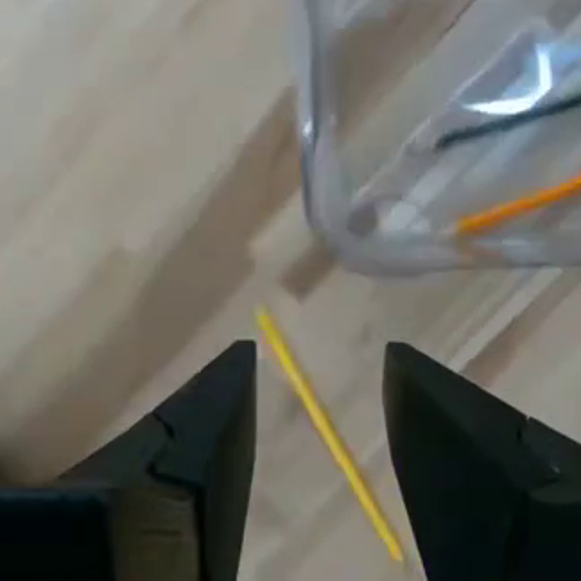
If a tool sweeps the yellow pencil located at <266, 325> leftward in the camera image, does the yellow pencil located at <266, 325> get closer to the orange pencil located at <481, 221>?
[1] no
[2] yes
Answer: [1]
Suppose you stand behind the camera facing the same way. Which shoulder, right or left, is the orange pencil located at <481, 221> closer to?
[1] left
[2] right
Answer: [2]
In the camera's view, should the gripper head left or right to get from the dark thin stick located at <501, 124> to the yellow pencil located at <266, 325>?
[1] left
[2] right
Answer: [1]
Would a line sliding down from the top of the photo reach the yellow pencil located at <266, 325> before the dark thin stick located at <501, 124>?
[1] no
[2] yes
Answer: [1]
